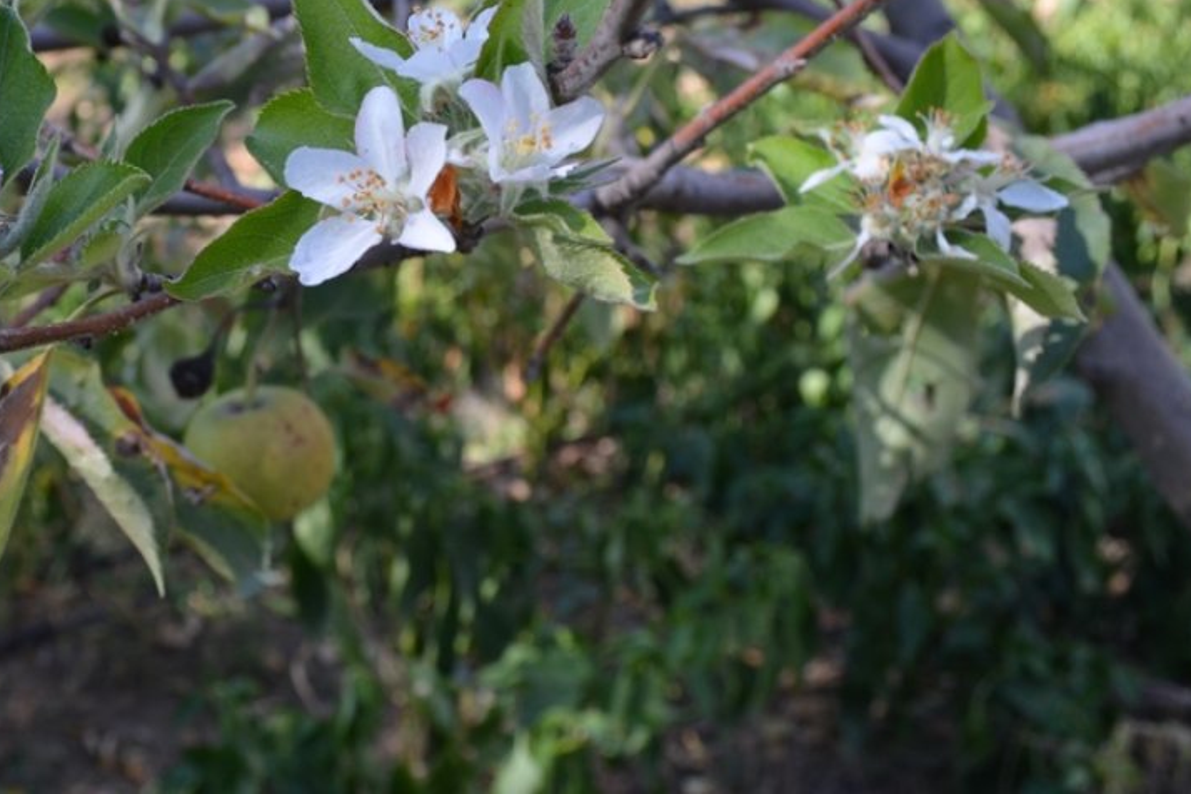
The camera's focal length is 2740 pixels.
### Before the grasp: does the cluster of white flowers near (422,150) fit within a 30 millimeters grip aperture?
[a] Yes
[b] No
b

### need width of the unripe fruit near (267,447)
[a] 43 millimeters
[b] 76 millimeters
a

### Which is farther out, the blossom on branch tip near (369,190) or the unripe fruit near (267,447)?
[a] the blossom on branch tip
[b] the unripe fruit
b

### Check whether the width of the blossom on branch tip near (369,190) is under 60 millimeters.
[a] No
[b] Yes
b

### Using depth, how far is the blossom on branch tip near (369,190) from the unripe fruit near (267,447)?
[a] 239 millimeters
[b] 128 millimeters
a

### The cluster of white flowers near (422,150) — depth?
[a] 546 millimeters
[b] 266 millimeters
a

